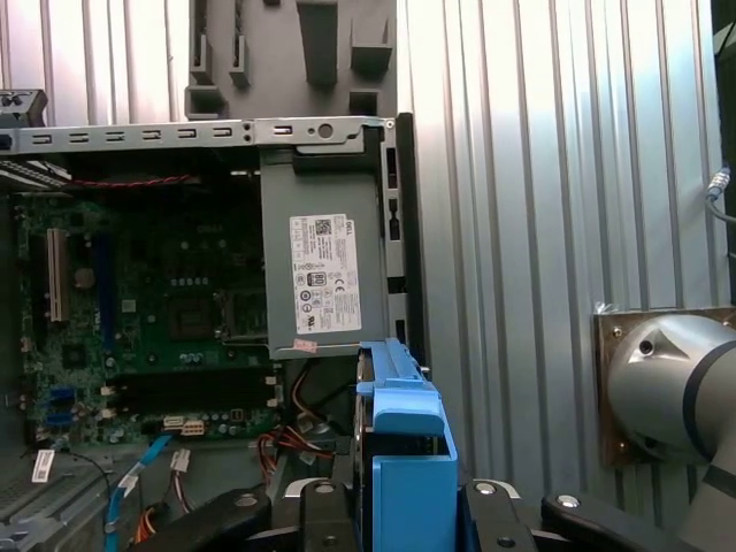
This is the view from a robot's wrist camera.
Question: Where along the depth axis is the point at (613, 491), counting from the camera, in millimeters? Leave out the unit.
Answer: 475

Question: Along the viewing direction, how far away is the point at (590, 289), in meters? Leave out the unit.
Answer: 0.475

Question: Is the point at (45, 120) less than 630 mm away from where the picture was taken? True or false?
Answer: True.

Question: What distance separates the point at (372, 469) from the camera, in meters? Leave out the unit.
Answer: 0.108

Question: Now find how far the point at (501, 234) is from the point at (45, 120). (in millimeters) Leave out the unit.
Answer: 472

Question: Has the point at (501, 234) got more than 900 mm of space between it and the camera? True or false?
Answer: False.

